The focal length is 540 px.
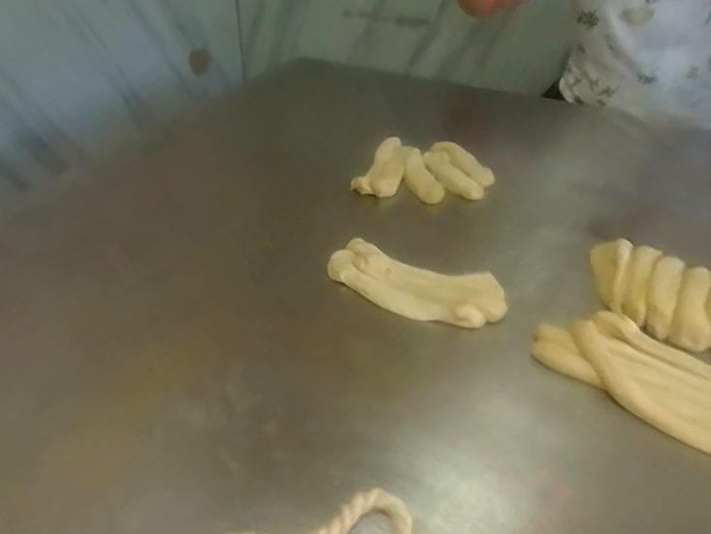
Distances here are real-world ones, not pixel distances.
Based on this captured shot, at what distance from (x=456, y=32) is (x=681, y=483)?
1.347 metres

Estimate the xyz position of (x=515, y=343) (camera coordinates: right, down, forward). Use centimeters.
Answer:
(16.7, 8.0, 59.0)

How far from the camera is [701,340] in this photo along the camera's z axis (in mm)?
593

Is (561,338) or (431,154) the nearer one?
(561,338)

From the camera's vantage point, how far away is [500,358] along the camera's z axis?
570 mm

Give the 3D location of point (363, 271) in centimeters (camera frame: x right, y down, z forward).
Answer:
(0.8, 0.5, 65.2)

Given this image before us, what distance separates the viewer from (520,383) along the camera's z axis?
1.785ft

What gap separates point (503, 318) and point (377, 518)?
281 mm

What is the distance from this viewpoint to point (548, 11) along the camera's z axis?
1533 mm

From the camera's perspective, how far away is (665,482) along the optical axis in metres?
0.466

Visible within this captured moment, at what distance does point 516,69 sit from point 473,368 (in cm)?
133.8

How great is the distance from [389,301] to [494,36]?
1202mm

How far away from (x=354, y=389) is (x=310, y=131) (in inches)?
22.98

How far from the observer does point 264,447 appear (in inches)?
19.29

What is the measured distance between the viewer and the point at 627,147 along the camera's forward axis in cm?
119.8

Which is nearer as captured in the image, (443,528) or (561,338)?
(443,528)

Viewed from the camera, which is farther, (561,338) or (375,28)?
(375,28)

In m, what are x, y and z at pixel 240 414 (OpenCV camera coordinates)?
(-0.110, 0.139, 0.506)

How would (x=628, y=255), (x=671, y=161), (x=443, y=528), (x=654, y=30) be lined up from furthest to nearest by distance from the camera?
(x=671, y=161) > (x=654, y=30) > (x=628, y=255) > (x=443, y=528)

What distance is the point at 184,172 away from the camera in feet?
2.640

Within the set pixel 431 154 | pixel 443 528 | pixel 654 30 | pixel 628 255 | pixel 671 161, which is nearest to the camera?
pixel 443 528

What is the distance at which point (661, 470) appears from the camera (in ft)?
1.560

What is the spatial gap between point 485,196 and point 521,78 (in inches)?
39.52
